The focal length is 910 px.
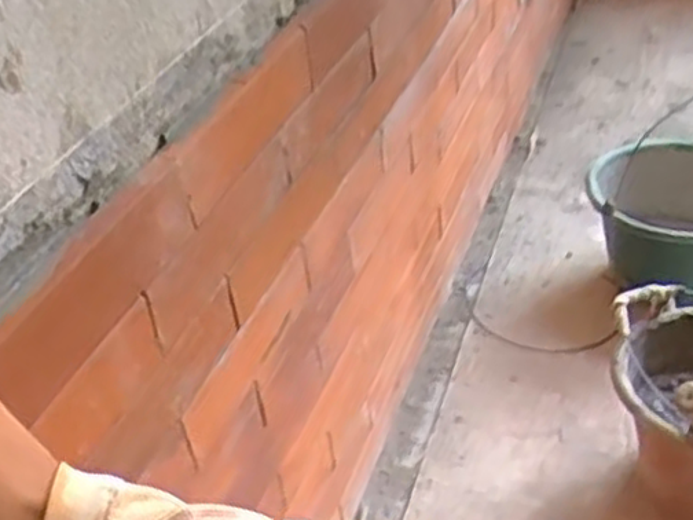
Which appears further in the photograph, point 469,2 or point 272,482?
point 469,2

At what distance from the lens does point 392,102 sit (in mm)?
1048

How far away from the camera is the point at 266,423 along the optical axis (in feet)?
2.766

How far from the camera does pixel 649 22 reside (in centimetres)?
200.6

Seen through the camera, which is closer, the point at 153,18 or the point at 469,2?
the point at 153,18

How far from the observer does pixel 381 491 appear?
1.147 m

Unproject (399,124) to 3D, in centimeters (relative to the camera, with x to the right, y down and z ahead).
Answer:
(6.5, -16.5, 110.5)

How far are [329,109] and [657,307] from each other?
0.499m

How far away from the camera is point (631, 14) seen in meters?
2.018

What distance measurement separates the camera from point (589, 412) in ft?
3.978

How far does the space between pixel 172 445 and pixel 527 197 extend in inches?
43.16

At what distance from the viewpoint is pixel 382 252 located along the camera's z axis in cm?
110.4

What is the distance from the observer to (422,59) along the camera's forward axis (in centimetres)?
111.0

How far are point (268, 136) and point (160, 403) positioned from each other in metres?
0.242

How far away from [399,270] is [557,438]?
30.6cm

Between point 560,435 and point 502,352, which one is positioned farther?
point 502,352

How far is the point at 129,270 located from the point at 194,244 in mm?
75

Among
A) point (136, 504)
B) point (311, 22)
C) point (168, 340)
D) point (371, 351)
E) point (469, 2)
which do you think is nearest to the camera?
point (136, 504)

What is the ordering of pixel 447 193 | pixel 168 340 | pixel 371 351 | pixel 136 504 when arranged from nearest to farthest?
pixel 136 504, pixel 168 340, pixel 371 351, pixel 447 193

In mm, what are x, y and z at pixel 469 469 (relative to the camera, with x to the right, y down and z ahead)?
(158, 269, 1161)

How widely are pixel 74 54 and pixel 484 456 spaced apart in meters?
0.809

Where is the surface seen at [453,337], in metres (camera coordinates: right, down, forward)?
(0.162, 0.118, 1.374)

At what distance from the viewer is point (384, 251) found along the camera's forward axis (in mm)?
1109
